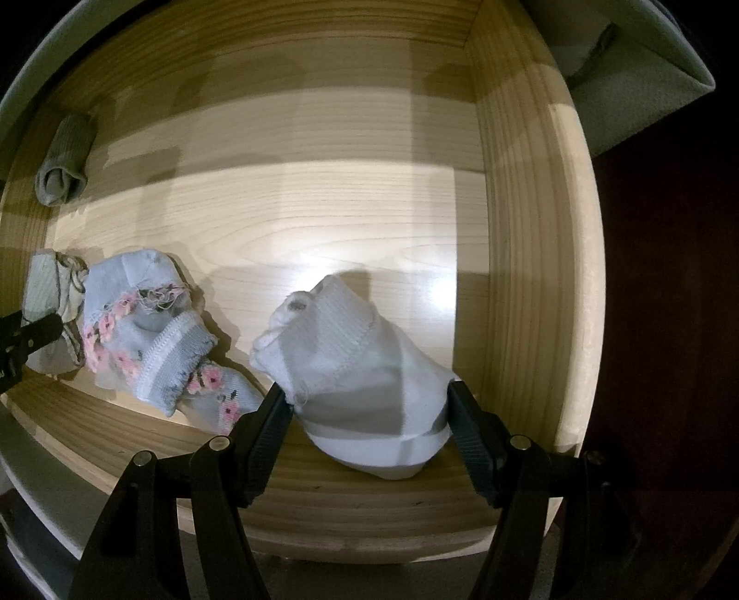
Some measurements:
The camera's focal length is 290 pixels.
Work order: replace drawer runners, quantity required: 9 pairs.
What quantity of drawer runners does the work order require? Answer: The work order requires 9 pairs of drawer runners.
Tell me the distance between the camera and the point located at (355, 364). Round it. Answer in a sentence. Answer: Its depth is about 10 centimeters.
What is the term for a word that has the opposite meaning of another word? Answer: Such a word is called an antonym.
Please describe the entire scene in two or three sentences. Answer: An open drawer of pale wood is viewed from above, with black gripper fingers placed around a white fabric bundle near its front. To the left lie a light blue bundle with pink flowers, a pale bundle and a small dark grey-green roll. Much of the drawer's base is empty, and the area to the right of the drawer is dark.
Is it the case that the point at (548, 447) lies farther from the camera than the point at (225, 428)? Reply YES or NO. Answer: NO
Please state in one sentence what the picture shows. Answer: The picture shows a robotic gripper holding a folded white cloth item in a light wooden drawer that contains several other bundled fabric items.
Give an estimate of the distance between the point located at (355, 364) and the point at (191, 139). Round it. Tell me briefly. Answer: Just about 17 centimeters.
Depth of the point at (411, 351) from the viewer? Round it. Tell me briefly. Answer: Somewhere near 10 centimeters.
